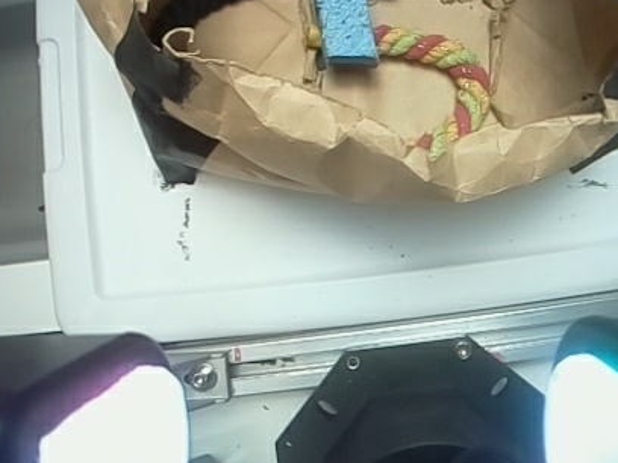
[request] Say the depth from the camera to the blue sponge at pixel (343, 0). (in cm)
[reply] approximately 25.9 centimeters
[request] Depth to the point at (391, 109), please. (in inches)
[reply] approximately 11.0 inches
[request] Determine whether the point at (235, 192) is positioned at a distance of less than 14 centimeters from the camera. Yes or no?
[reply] no
